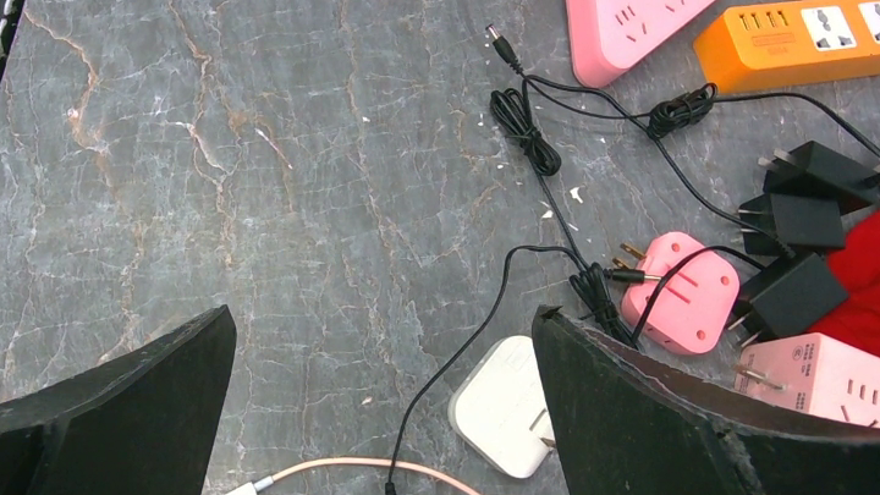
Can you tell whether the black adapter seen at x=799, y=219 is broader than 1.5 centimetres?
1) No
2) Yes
2
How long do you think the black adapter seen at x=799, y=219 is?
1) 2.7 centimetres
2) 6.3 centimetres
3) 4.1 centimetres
2
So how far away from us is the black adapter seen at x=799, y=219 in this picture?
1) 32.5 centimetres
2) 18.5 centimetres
1
